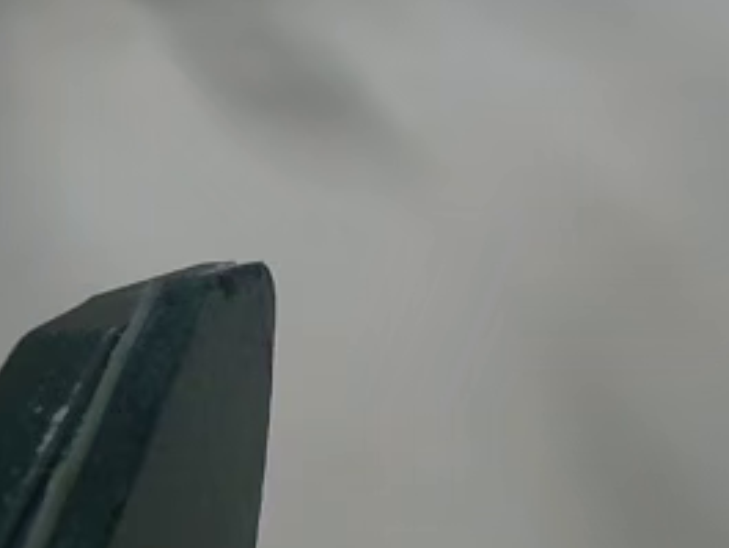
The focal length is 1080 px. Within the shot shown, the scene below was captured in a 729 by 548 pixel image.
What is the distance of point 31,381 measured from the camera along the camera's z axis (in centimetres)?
7.3

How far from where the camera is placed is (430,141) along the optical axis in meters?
0.257

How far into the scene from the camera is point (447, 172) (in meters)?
0.248

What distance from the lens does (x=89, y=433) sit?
6.8 centimetres

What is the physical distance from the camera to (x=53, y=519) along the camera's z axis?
0.063 meters

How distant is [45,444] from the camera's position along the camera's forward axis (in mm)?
68

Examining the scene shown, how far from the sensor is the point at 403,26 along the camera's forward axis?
292 millimetres

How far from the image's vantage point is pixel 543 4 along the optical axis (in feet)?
0.928
